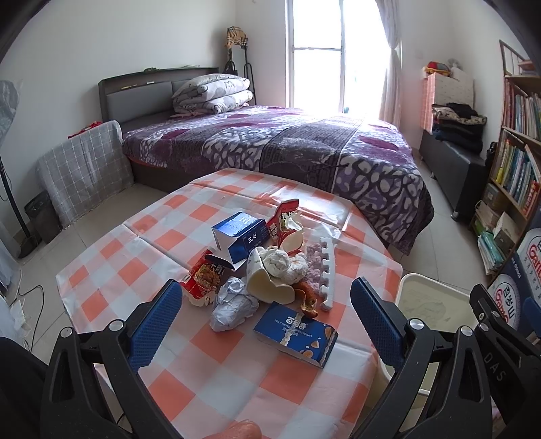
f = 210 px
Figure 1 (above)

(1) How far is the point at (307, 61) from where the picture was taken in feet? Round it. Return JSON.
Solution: {"result_ft": 7}
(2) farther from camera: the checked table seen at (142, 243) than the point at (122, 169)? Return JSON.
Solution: {"result": false}
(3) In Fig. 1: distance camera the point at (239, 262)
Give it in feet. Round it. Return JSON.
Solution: {"result_ft": 1}
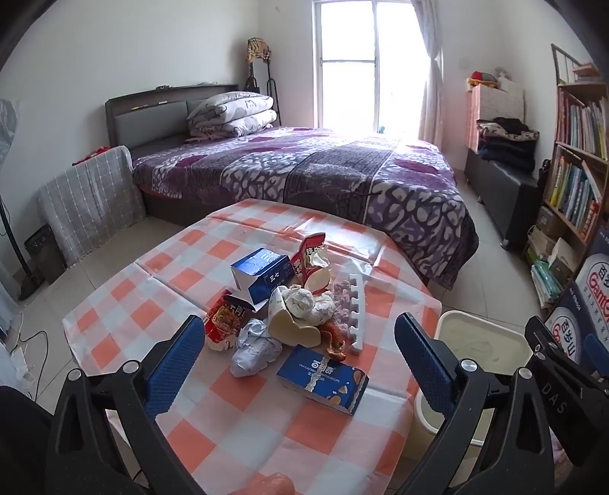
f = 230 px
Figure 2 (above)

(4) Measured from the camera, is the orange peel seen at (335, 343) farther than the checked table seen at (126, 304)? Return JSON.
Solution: {"result": false}
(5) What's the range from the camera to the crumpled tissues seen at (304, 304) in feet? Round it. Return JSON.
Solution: {"result_ft": 1}
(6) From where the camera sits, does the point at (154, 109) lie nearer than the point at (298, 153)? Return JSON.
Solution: {"result": false}
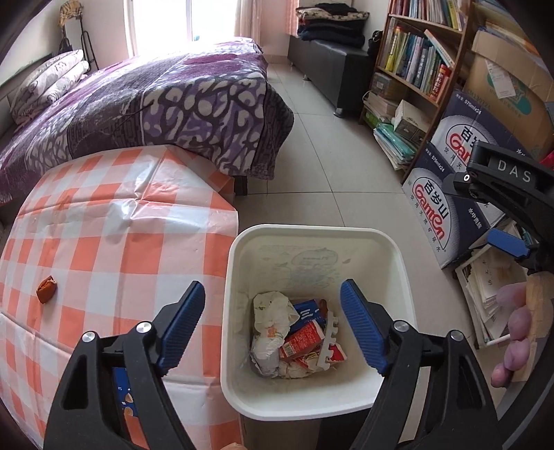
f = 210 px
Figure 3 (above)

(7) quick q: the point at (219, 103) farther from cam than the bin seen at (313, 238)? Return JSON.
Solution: {"result": true}
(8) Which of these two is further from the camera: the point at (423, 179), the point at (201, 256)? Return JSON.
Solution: {"result": "point at (423, 179)"}
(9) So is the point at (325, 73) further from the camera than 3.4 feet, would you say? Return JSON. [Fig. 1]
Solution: {"result": true}
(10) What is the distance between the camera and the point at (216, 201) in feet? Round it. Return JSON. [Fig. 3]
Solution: {"result_ft": 1}
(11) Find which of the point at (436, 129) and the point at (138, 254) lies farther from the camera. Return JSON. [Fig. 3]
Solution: {"result": "point at (436, 129)"}
